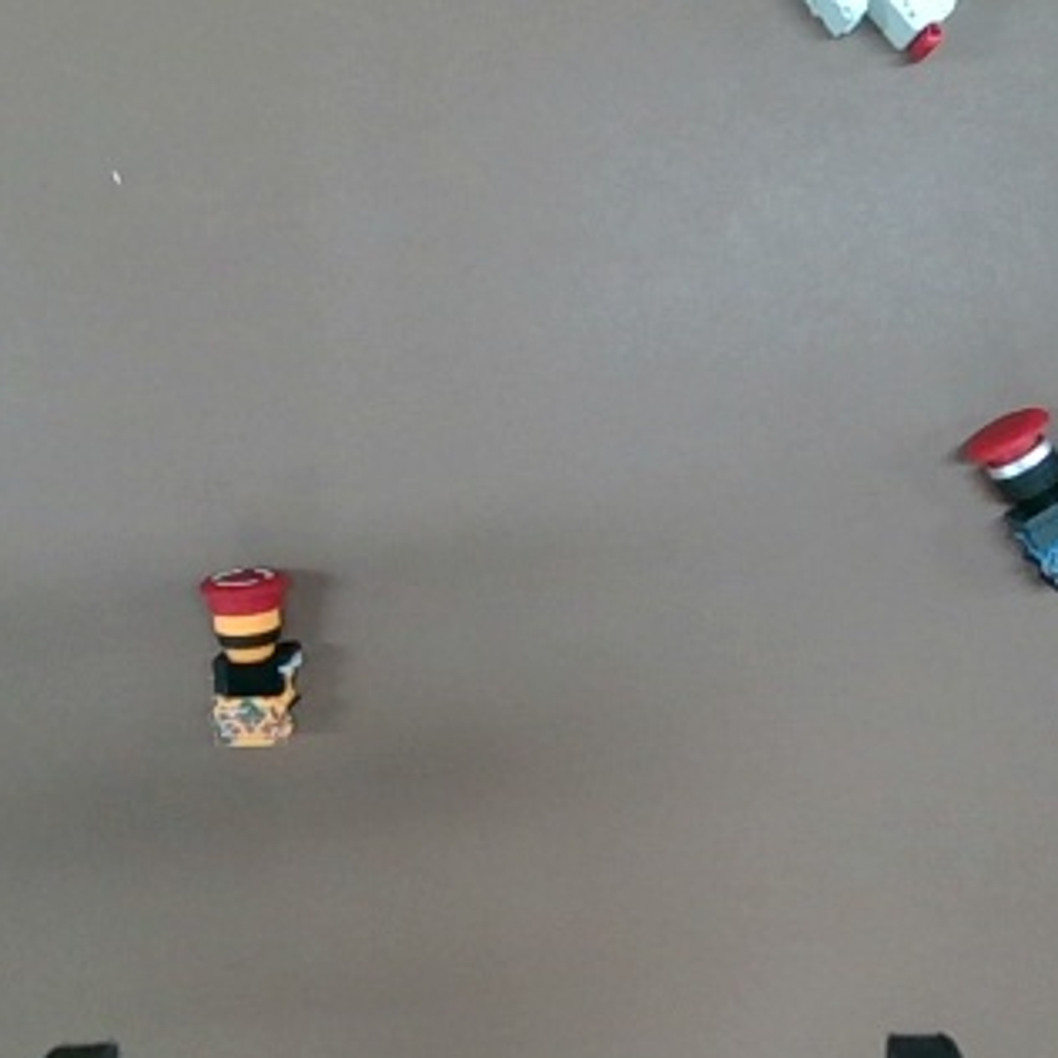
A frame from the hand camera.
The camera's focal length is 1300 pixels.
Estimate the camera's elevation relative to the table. 59.0 cm
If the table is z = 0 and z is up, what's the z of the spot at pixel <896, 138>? 0.0 cm
